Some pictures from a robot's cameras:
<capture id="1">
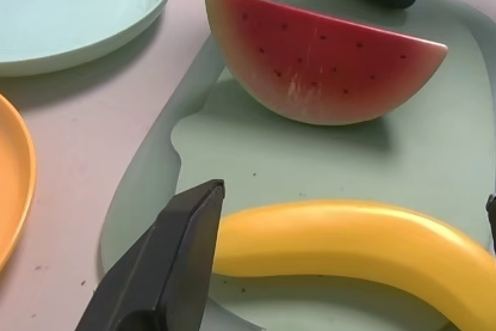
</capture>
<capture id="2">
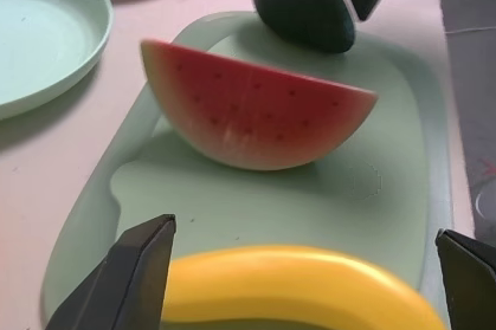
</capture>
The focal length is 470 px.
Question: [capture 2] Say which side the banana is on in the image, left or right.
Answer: right

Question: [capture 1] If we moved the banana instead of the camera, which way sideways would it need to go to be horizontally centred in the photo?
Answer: left

